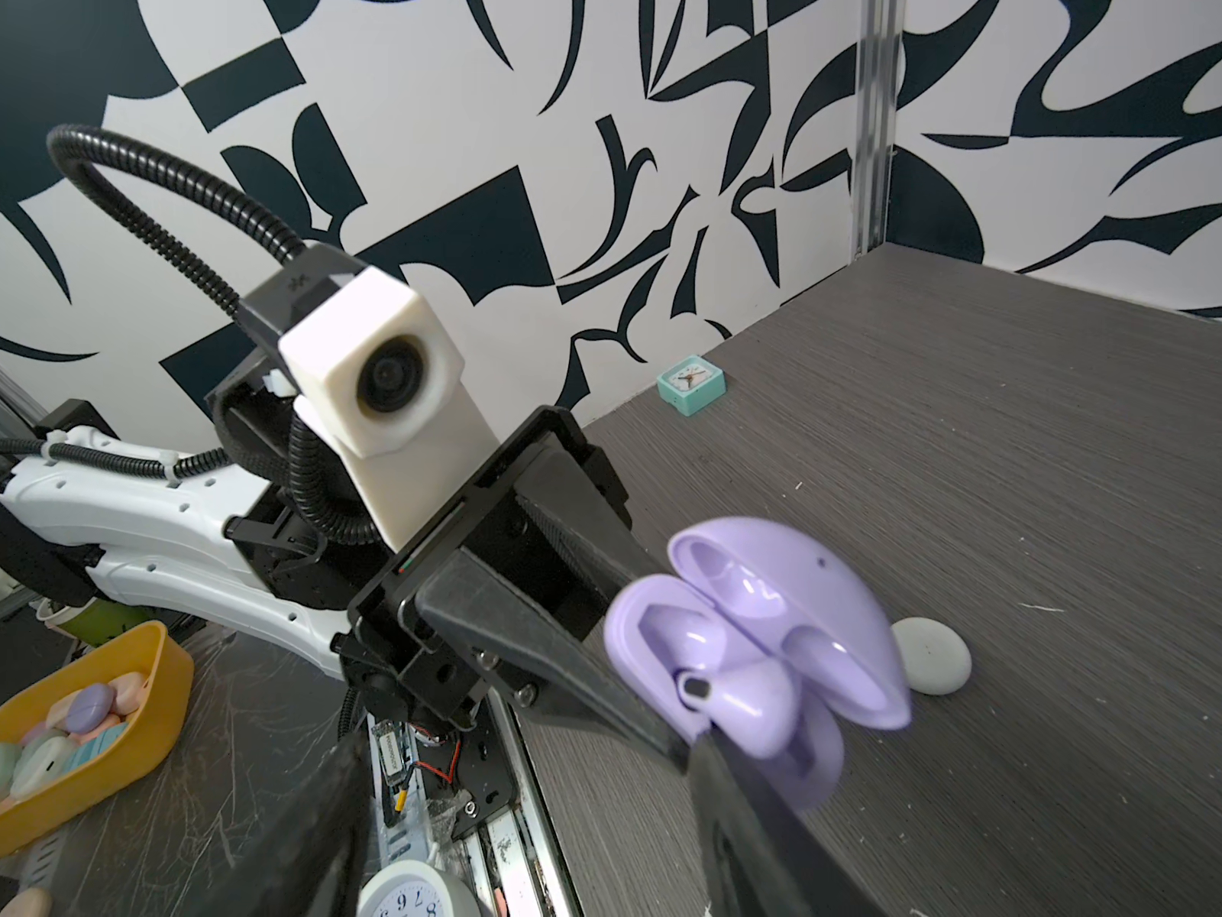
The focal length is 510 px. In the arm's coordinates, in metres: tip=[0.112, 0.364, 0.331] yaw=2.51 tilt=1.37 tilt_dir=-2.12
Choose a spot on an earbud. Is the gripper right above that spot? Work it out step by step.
Earbud: pixel (745, 698)
Going straight down, the gripper lands: below the picture
Offset right in the picture ≈ 0.039 m
Offset up in the picture ≈ 0.003 m
Picture right, in the arm's axes = (cos(yaw), sin(yaw)) = (cos(2.51), sin(2.51)) = (-0.807, 0.590)
Picture up, in the arm's axes = (-sin(yaw), cos(yaw)) = (-0.590, -0.807)
Move = offset right × picture right + offset up × picture up = 0.039 × (-0.807, 0.590) + 0.003 × (-0.590, -0.807) = (-0.033, 0.021) m
New position = tip + move = (0.112, 0.364) + (-0.033, 0.021) = (0.079, 0.385) m
Length of the move = √((-0.033)² + 0.021²) = 0.039 m
Lined up (within 0.02 m)? 0.039 ≥ 0.02, so no
